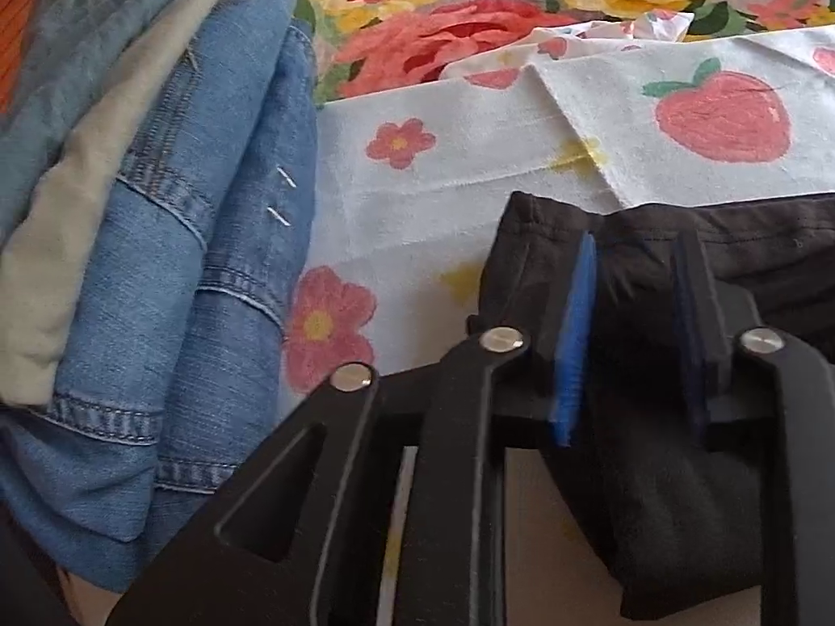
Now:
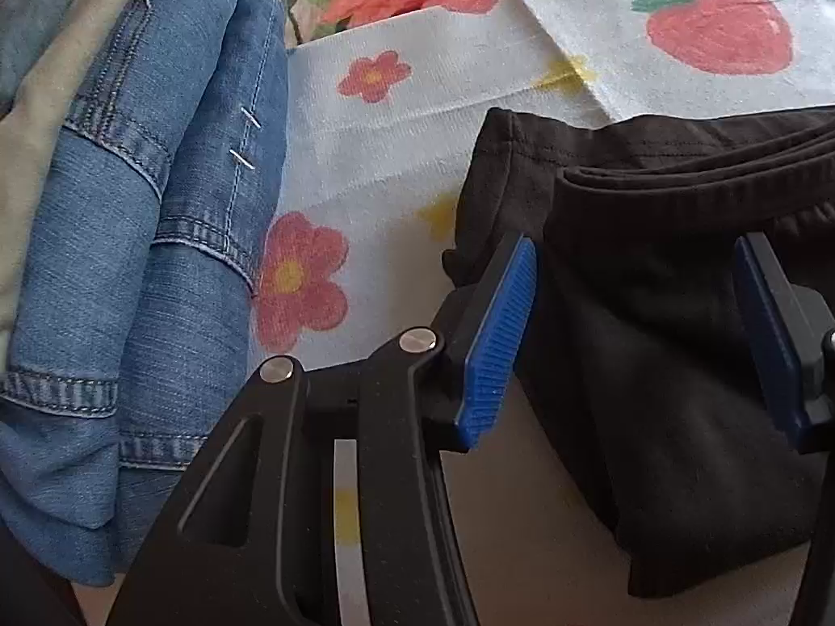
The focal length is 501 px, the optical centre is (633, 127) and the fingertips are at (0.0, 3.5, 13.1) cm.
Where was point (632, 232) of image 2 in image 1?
[637, 312]
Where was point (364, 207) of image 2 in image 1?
[391, 268]
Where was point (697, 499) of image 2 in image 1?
[685, 534]
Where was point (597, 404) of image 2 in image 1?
[600, 455]
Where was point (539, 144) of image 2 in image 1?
[556, 227]
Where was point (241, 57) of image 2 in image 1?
[277, 118]
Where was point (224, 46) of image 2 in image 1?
[263, 108]
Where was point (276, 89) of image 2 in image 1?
[308, 148]
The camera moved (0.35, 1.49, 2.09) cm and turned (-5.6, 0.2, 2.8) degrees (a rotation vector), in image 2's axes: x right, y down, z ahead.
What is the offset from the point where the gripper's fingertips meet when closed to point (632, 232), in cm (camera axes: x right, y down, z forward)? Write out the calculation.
Same point in image 1: (637, 312)
Lens distortion: too large to triangulate
Estimated depth ≈ 13.6 cm
Right of the camera = (x - centre x) * depth / focal length = (632 - 633) * 13.6 / 501 = 0.0 cm
Down from the camera = (y - centre y) * depth / focal length = (232 - 127) * 13.6 / 501 = 2.9 cm
Offset = (right, down, depth) - fingertips = (0.0, 2.9, 13.6) - (0.0, 3.5, 13.1) = (0.0, -0.6, 0.5) cm
Between the fingers? maybe
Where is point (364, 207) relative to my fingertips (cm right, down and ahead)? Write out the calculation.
Same point in image 1: (391, 268)
Lens distortion: too large to triangulate
Estimated depth ≈ 16.7 cm
Right of the camera ≈ -10.1 cm
Down from the camera ≈ 3.0 cm
Offset = (right, down, depth) - fingertips = (-10.1, 3.0, 16.7) - (0.0, 3.5, 13.1) = (-10.1, -0.5, 3.6) cm
Between the fingers? no
